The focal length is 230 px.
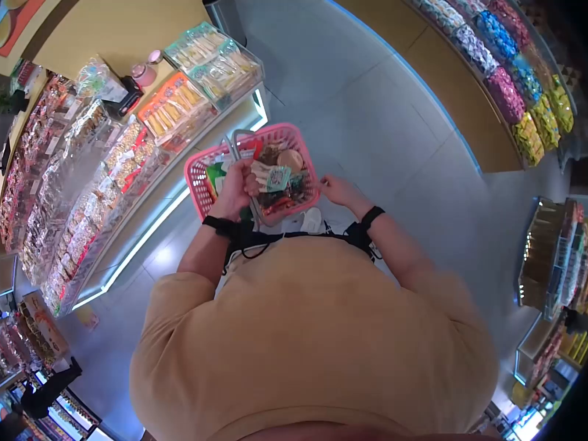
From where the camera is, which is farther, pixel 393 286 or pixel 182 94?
pixel 182 94

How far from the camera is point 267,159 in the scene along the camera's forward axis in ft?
2.47

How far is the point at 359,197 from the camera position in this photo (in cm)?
53.4

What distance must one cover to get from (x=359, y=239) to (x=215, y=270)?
336mm

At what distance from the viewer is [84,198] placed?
2.323 ft

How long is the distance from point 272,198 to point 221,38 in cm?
77.1

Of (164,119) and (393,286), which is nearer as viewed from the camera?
(393,286)

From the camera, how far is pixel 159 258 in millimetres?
1535

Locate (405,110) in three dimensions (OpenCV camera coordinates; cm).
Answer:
(92.4, -86.4, 150.7)

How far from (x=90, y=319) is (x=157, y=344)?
2297mm

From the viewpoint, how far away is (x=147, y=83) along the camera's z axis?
672 millimetres

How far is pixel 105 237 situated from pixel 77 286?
0.47 metres

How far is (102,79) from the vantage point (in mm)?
443

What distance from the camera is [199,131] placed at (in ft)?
2.78

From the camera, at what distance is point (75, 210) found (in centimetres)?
70.7

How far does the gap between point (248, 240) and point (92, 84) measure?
76.9 cm

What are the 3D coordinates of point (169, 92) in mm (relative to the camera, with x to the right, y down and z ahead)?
(-510, -533, 725)

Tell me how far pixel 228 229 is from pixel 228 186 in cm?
9.6

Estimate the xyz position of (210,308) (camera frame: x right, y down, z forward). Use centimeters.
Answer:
(-10.5, 11.6, 26.2)

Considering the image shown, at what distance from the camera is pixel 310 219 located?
4.736 ft
